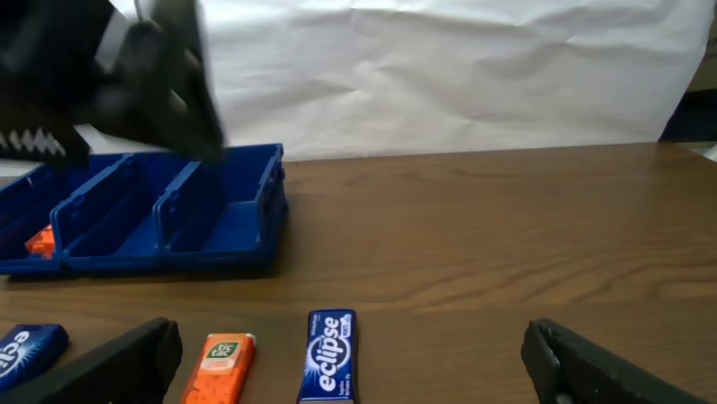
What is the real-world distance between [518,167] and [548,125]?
0.113m

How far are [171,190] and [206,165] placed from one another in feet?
0.278

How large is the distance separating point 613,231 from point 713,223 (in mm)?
118

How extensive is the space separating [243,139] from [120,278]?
0.295 meters

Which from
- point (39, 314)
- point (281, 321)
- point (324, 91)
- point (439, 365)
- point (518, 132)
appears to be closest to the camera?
point (439, 365)

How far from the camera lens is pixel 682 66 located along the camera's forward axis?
57.2 centimetres

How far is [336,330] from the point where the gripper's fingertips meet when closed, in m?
0.196

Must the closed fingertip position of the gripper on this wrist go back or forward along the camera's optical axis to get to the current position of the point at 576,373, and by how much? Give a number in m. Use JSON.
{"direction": "back", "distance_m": 0.027}

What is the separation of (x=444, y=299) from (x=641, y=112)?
536 mm

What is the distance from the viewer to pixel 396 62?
0.549 meters

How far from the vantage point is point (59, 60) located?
0.124 meters

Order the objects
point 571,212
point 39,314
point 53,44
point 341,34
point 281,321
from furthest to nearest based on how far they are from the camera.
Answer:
point 341,34
point 571,212
point 39,314
point 281,321
point 53,44

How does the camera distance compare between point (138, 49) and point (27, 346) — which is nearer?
point (138, 49)

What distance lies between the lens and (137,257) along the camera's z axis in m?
0.360

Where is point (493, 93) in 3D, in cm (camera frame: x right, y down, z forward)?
(21.8, -17.8, 58.2)

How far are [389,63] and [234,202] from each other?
304mm

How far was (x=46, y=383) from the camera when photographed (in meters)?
0.063

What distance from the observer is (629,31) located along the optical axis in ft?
1.781

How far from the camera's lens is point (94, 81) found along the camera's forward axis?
0.134m

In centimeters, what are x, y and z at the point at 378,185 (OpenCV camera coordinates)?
(3.2, -2.9, 53.7)

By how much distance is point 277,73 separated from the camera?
549mm

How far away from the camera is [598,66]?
0.567m

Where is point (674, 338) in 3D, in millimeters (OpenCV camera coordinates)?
(252, 105, 288)

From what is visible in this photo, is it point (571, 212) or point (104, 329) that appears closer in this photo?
point (104, 329)

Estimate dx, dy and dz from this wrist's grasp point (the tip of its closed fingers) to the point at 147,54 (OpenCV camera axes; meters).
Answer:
(-0.078, -0.087, 0.036)

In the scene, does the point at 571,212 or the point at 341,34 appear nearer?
the point at 571,212

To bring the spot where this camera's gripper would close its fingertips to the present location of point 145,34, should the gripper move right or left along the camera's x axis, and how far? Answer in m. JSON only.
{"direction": "left", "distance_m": 0.080}
